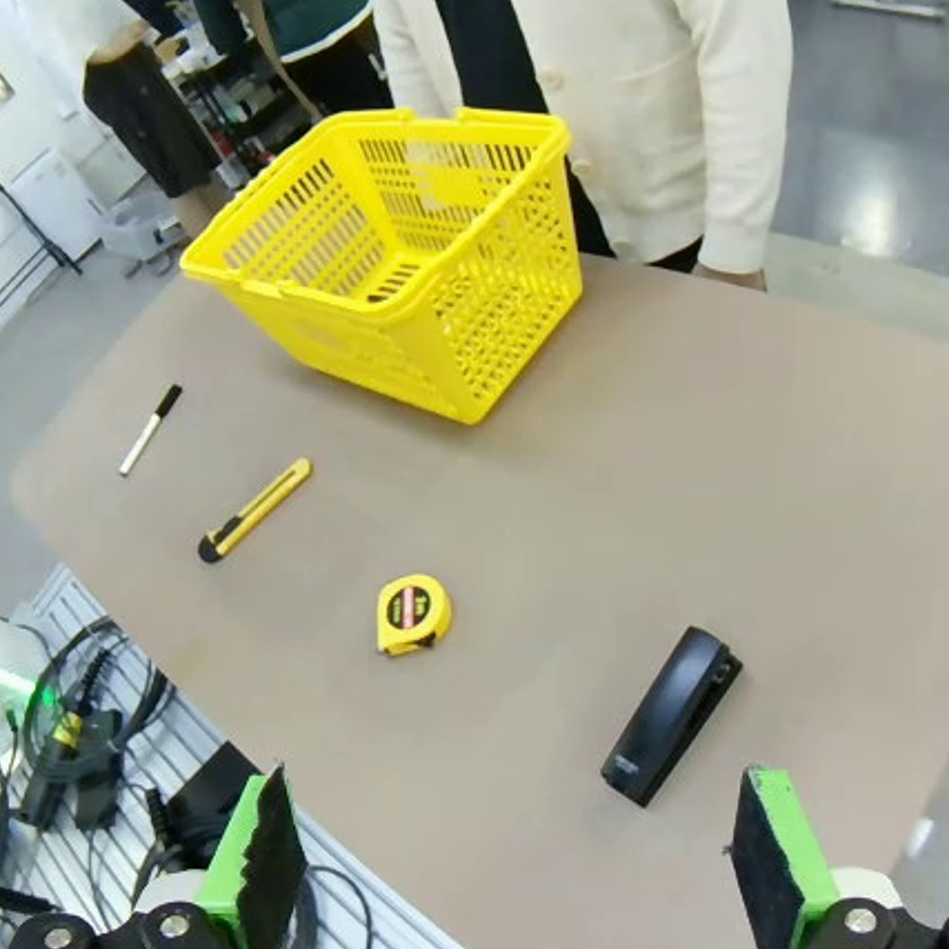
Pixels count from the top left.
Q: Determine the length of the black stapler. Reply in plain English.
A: It comes to about 11.1 centimetres.
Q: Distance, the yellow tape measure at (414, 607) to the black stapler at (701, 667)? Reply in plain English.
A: Approximately 24.2 centimetres.
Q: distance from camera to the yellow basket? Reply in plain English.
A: About 90.8 centimetres.
